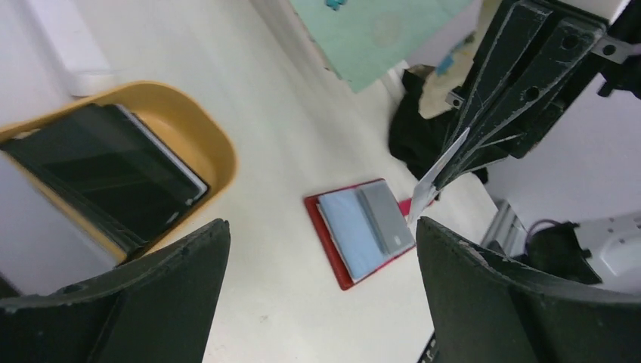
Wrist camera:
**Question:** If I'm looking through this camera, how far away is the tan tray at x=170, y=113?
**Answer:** 271mm

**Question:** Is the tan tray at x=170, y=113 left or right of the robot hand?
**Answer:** left

